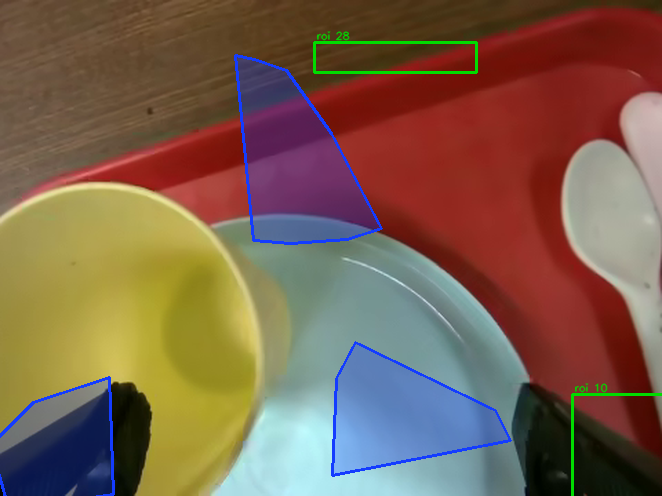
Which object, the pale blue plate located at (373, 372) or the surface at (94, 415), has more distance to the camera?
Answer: the pale blue plate located at (373, 372)
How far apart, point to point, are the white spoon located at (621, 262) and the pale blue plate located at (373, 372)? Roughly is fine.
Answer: approximately 99mm
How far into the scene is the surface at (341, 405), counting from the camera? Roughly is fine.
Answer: approximately 173mm
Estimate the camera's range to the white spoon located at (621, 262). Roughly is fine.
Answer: approximately 159mm
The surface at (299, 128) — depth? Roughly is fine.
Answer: approximately 177mm
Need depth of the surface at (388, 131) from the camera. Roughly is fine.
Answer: approximately 181mm
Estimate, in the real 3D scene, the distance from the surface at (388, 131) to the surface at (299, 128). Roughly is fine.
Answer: approximately 36mm
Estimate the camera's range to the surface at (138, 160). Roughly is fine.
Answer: approximately 176mm
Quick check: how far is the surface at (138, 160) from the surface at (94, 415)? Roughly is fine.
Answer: approximately 123mm
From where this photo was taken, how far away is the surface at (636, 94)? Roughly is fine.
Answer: approximately 172mm
